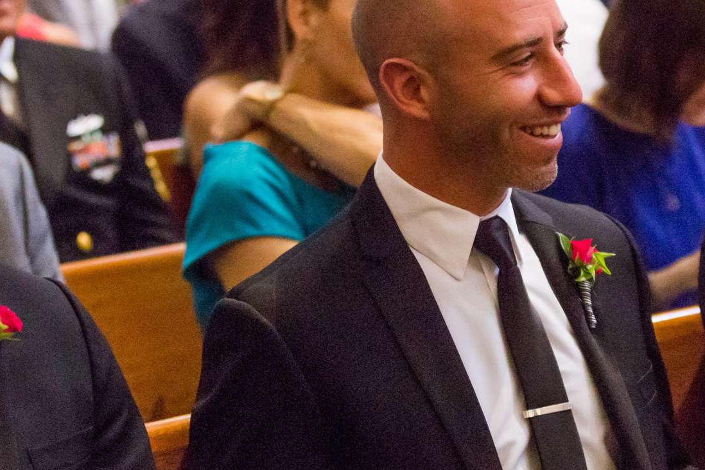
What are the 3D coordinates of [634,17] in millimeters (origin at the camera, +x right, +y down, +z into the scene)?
(586, -453, 3428)

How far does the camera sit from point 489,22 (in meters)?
2.20

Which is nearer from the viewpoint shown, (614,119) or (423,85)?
(423,85)

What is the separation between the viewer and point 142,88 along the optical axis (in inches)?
208

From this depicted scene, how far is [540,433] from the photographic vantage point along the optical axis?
2173 millimetres

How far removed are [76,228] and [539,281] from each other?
195 cm

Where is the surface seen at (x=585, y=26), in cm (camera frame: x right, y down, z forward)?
(61, -54, 430)

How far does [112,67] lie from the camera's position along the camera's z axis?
4.11 metres

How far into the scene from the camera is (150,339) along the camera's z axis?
354cm

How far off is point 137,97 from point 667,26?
2.32m

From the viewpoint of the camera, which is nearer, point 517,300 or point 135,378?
point 517,300

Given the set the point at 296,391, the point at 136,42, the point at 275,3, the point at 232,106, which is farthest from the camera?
the point at 136,42

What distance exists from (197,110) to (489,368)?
167 cm

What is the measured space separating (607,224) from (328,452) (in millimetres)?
567

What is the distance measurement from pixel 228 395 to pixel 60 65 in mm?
2047

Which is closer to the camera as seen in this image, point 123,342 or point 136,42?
point 123,342

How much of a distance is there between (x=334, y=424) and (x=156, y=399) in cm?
152

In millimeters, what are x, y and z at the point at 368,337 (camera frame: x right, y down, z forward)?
(21, 132, 2151)

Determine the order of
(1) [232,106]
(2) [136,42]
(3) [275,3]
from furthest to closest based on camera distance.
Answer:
1. (2) [136,42]
2. (3) [275,3]
3. (1) [232,106]

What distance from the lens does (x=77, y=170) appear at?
398 centimetres

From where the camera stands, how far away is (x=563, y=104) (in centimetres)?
220

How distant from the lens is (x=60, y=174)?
3931mm

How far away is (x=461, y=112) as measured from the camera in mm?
2196
